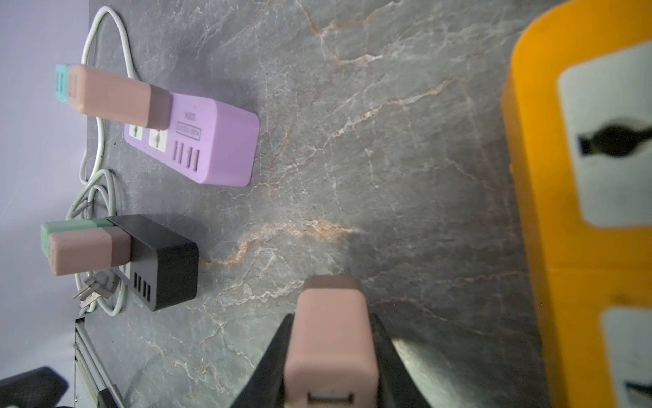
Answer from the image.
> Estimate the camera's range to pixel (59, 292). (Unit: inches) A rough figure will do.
19 inches, roughly.
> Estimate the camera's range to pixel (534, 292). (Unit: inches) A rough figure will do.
3 inches, roughly.
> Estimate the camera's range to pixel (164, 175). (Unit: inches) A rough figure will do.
10 inches, roughly.
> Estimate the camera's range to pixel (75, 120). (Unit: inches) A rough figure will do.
18 inches, roughly.
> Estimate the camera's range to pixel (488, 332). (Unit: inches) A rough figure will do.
3 inches, roughly.
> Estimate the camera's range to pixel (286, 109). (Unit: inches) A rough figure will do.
6 inches, roughly.
